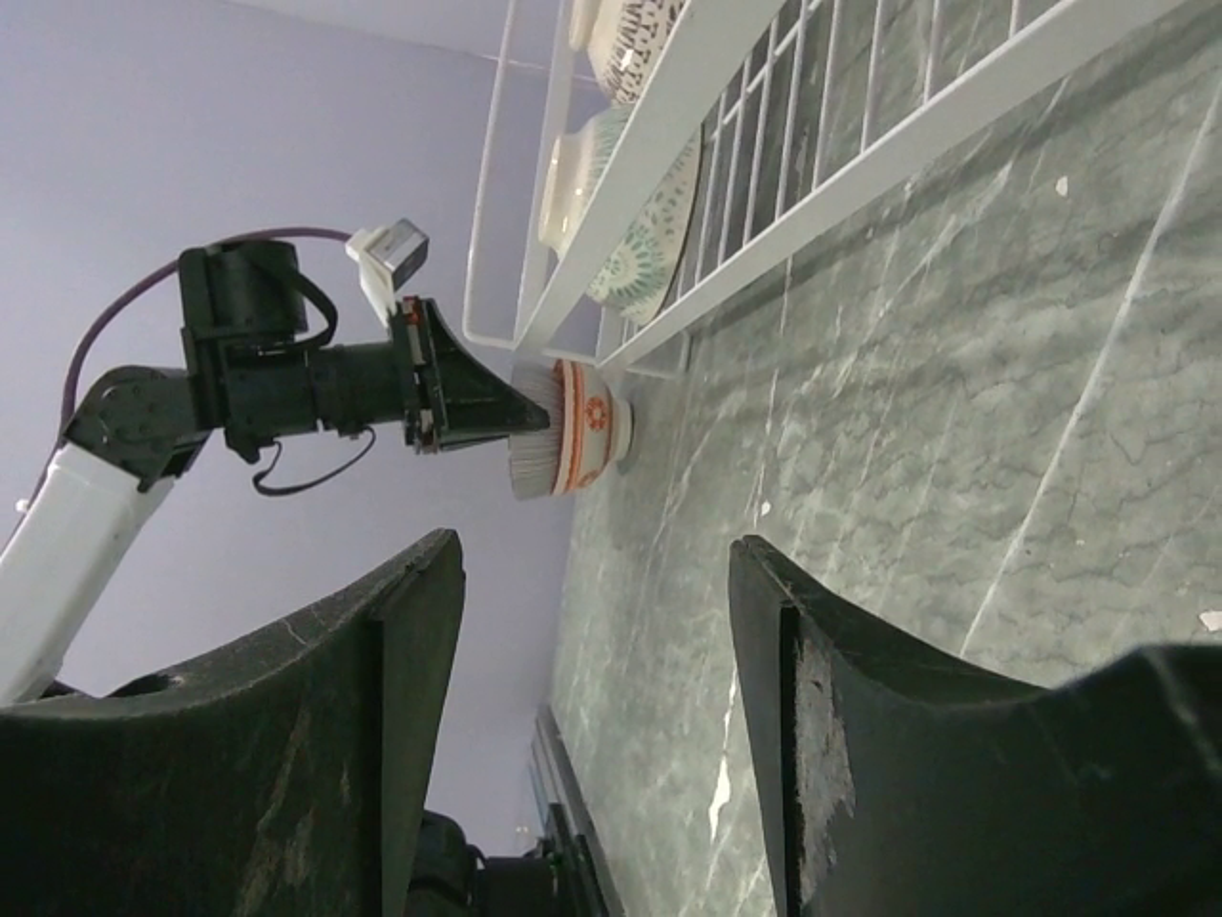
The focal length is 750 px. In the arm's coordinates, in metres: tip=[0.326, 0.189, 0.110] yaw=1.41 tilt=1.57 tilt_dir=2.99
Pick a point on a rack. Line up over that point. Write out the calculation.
Rack: at (732, 62)
Spot straight below the gripper: (1050, 600)
Error right in the image ≈ 0.070 m (measured parallel to the ground, though from here the point appears left of the landing spot)
Error up in the image ≈ 0.058 m
Image right, in the arm's axes = (cos(yaw), sin(yaw)) = (cos(1.41), sin(1.41)) = (0.160, 0.987)
Image up, in the arm's axes = (-sin(yaw), cos(yaw)) = (-0.987, 0.160)
Move = error right × image right + error up × image up = 0.070 × (0.160, 0.987) + 0.058 × (-0.987, 0.160) = (-0.046, 0.078) m
Goal = tip + move = (0.326, 0.189) + (-0.046, 0.078) = (0.280, 0.267) m
Distance to move = √((-0.046)² + 0.078²) = 0.091 m
Lined up to begin with (within 0.02 m)? 0.091 ≥ 0.02, so no
